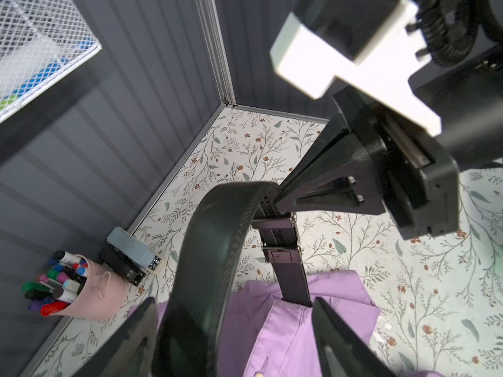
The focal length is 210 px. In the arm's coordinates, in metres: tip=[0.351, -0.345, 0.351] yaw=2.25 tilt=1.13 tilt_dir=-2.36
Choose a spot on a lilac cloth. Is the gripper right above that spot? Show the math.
Lilac cloth: at (266, 341)
Going straight down, the gripper lands at: (234, 308)
Error right in the picture ≈ -0.003 m
Error up in the picture ≈ -0.001 m
Picture right, in the arm's axes = (cos(yaw), sin(yaw)) = (cos(2.25), sin(2.25)) = (-0.628, 0.778)
Picture up, in the arm's axes = (-sin(yaw), cos(yaw)) = (-0.778, -0.628)
Move = error right × picture right + error up × picture up = -0.003 × (-0.628, 0.778) + (-0.001) × (-0.778, -0.628) = (0.003, -0.002) m
Target = tip + move = (0.351, -0.345) + (0.003, -0.002) = (0.354, -0.347) m
Length of the move = √(0.003² + (-0.002)²) = 0.004 m
Lined up (within 0.02 m)? 0.004 < 0.02, so yes
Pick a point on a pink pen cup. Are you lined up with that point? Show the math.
Pink pen cup: at (98, 303)
Going straight down, the gripper lands at: (234, 308)
Error right in the picture ≈ -0.312 m
Error up in the picture ≈ 0.061 m
Picture right, in the arm's axes = (cos(yaw), sin(yaw)) = (cos(2.25), sin(2.25)) = (-0.628, 0.778)
Picture up, in the arm's axes = (-sin(yaw), cos(yaw)) = (-0.778, -0.628)
Move = error right × picture right + error up × picture up = -0.312 × (-0.628, 0.778) + 0.061 × (-0.778, -0.628) = (0.148, -0.281) m
Target = tip + move = (0.351, -0.345) + (0.148, -0.281) = (0.499, -0.626) m
Length of the move = √(0.148² + (-0.281)²) = 0.318 m
Lined up (within 0.02 m)? 0.318 ≥ 0.02, so no
